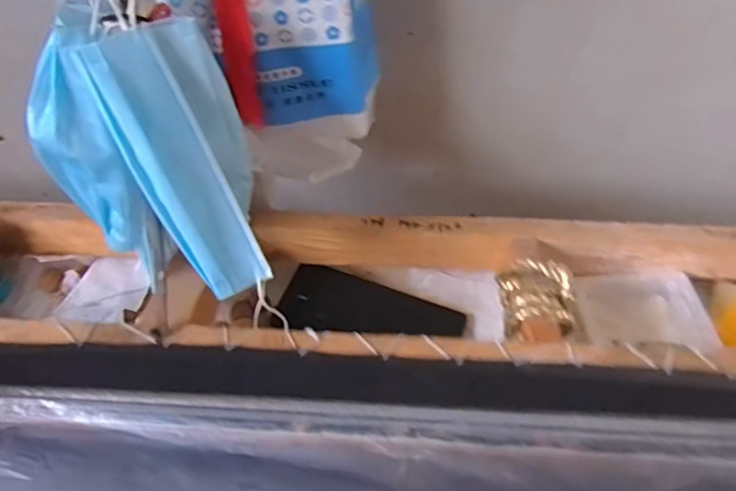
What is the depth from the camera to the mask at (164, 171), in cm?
35.9
